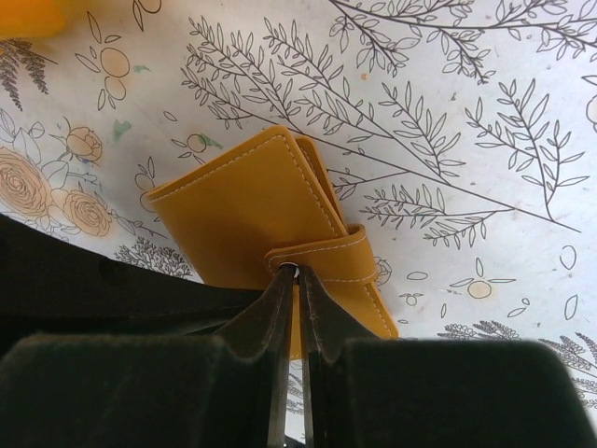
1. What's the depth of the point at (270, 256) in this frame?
~5.8 inches
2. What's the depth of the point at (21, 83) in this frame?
~6.2 inches
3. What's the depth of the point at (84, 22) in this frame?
~5.4 inches
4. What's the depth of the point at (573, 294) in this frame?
~5.6 inches
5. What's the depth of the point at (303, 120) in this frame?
~5.3 inches
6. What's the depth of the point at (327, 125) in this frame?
~5.3 inches
